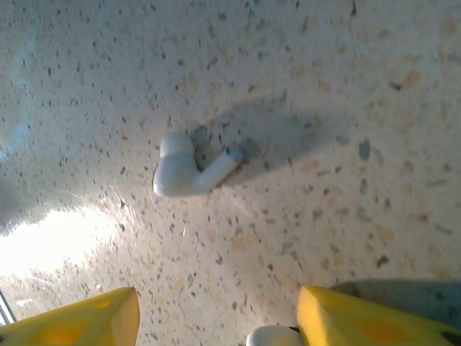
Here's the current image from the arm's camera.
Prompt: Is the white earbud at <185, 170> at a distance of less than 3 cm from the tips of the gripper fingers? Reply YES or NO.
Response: NO

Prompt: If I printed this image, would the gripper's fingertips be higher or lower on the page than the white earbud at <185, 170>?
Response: lower

